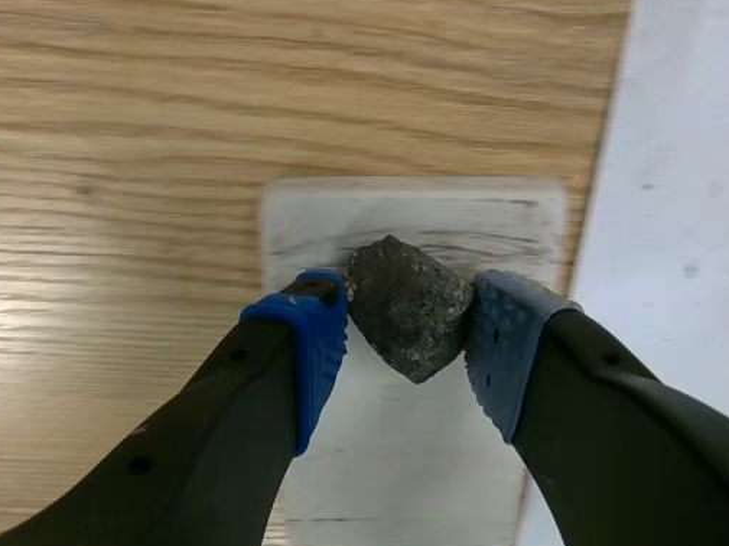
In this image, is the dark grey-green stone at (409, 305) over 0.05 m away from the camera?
yes

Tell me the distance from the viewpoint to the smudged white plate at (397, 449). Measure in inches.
The smudged white plate at (397, 449) sits about 5.4 in away.

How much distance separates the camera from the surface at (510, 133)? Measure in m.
0.120 m, roughly.

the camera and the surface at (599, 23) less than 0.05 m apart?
no

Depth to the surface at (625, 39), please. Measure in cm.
About 11.3 cm.

